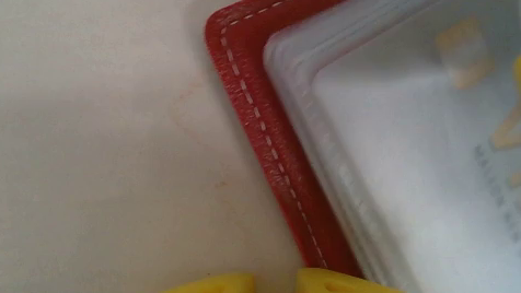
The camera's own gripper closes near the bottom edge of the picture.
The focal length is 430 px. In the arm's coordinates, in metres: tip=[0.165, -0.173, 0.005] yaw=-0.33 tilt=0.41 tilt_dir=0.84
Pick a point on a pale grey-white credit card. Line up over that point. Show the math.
Pale grey-white credit card: at (508, 191)
Where the gripper would land: (274, 283)
Gap right in the image ≈ 0.044 m
Gap up in the image ≈ 0.022 m
Image right, in the arm's axes = (cos(yaw), sin(yaw)) = (cos(-0.33), sin(-0.33)) = (0.946, -0.324)
Image up, in the arm's axes = (-sin(yaw), cos(yaw)) = (0.324, 0.946)
Move = gap right · image right + gap up · image up = 0.044 · (0.946, -0.324) + 0.022 · (0.324, 0.946) = (0.049, 0.007) m
Target = tip + move = (0.165, -0.173) + (0.049, 0.007) = (0.214, -0.166) m
Length of the move = √(0.049² + 0.007²) = 0.049 m
Lined up to begin with (within 0.02 m)? 0.049 ≥ 0.02, so no
